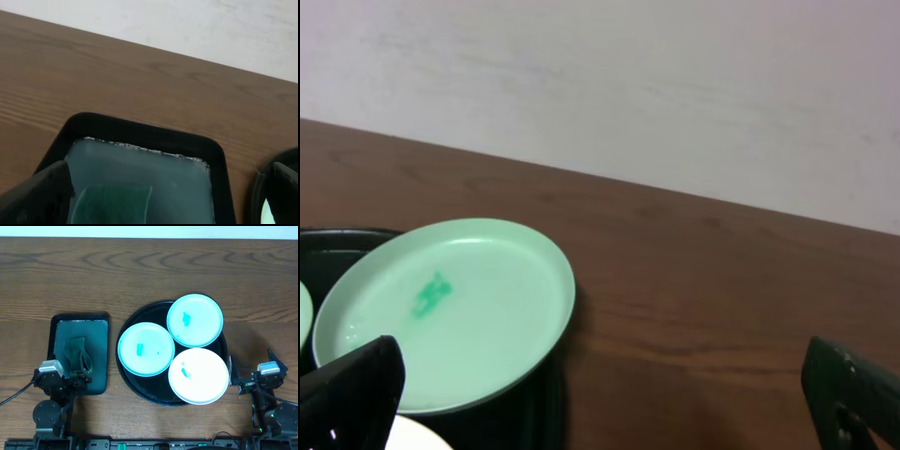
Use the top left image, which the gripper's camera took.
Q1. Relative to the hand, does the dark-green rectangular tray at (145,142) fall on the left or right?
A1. Left

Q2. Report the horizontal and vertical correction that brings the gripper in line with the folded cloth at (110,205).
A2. 5.2cm to the left, 12.1cm down

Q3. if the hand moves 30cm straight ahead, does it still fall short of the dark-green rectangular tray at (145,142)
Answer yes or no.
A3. No

